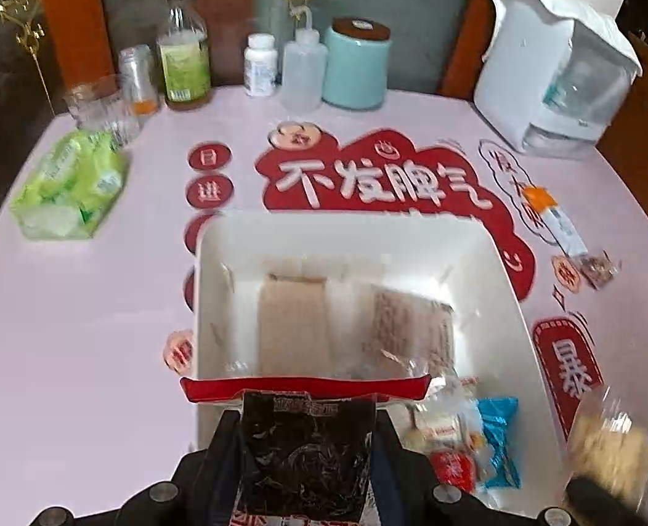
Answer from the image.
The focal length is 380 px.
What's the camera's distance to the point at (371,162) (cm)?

49.7 centimetres or so.

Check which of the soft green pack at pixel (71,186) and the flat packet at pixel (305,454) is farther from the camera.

The soft green pack is the more distant one.

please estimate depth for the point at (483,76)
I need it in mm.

That's 587 millimetres.

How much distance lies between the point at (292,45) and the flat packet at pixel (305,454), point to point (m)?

Looks like 0.532 metres.

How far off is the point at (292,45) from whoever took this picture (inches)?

18.9 inches.

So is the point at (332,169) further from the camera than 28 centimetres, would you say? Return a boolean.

True

